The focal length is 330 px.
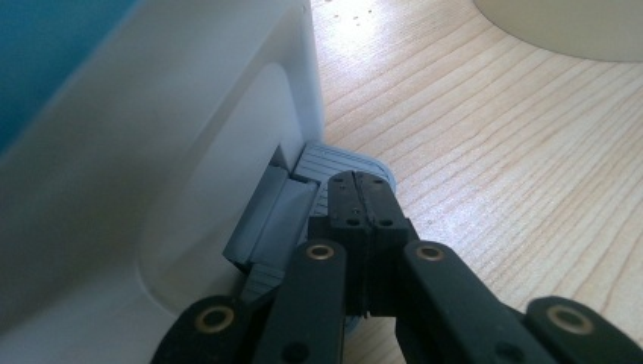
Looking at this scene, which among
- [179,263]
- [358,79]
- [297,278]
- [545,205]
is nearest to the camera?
[297,278]

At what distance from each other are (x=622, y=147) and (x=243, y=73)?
0.150m

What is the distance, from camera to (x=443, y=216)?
4.98 inches

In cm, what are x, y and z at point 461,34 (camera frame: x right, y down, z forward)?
(7.6, -8.1, 17.8)

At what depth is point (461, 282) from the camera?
0.060m

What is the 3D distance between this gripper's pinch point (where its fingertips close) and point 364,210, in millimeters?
29

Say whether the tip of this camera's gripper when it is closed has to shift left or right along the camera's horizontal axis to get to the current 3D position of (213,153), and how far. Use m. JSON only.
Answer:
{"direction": "left", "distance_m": 0.035}

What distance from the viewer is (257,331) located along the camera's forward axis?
5.8 centimetres

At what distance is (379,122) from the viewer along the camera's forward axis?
0.505 feet

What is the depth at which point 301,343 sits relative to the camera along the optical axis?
4.8cm

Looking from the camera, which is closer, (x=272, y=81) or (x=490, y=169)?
(x=272, y=81)

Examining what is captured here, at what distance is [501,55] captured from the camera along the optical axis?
0.166 metres

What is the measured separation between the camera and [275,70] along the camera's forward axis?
91mm

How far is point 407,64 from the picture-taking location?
0.171 meters

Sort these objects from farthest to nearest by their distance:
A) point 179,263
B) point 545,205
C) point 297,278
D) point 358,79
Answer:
1. point 358,79
2. point 545,205
3. point 179,263
4. point 297,278

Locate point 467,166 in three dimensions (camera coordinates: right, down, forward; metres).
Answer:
(0.061, -0.007, 0.136)

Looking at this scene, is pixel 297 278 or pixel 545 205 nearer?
pixel 297 278

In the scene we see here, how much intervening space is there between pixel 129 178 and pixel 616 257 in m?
0.146

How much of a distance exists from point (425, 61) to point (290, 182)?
10.3cm

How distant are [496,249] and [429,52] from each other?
0.109m

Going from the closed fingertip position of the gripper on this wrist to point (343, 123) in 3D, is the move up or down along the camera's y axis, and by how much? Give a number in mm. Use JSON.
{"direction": "up", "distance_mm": 35}

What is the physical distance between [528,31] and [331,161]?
0.131 metres

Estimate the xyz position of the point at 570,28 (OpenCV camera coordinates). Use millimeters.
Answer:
(117, -73, 154)

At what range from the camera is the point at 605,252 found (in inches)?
4.41

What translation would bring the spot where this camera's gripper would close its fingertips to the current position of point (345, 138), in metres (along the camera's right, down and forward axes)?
(0.001, -0.027, 0.037)

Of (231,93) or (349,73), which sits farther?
(349,73)

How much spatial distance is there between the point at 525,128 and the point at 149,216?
14.8 cm
